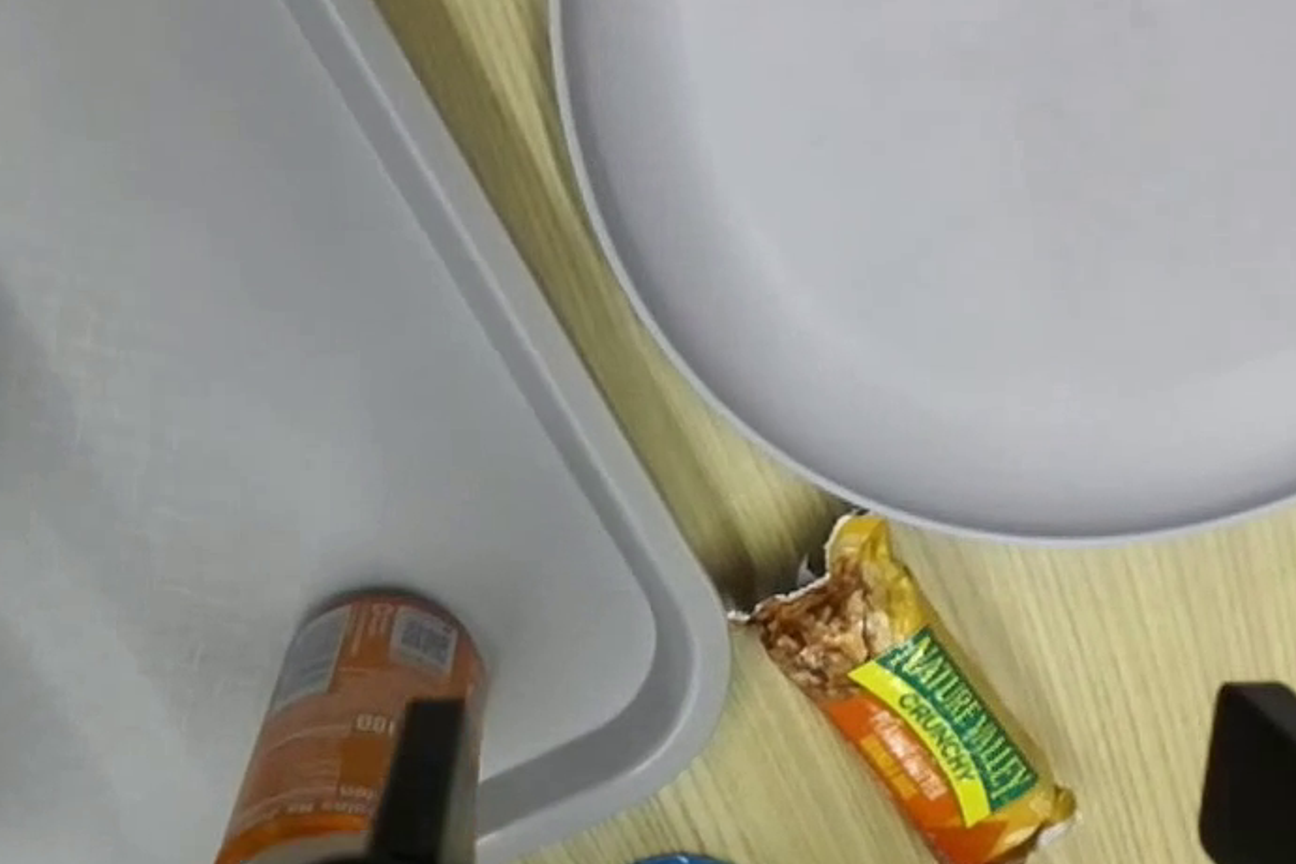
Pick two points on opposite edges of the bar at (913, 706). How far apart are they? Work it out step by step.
True size: about 3.8 cm
Endpoints: (855, 750), (968, 666)
Apparent size = sqrt((968 - 855)^2 + (750 - 666)^2) = 141 px
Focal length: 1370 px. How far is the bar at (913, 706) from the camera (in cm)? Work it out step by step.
Depth = focal length * true size / apparent size = 1370 * 3.8 / 141 = 36.9 cm
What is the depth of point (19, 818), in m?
0.414
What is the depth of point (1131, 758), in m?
0.411
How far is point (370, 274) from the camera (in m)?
0.331
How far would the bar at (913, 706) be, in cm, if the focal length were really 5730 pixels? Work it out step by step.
Depth = focal length * true size / apparent size = 5730 * 3.8 / 141 = 154.4 cm
